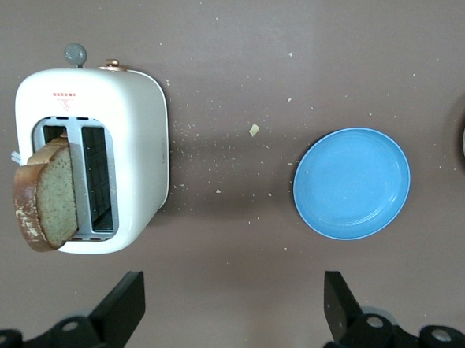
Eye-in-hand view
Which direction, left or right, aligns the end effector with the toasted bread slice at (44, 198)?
left
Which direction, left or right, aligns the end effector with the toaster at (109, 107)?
left
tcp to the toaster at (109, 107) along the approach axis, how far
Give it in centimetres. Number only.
17.5
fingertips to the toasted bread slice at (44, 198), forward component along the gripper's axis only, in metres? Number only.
0.135
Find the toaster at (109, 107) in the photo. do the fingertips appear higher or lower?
lower
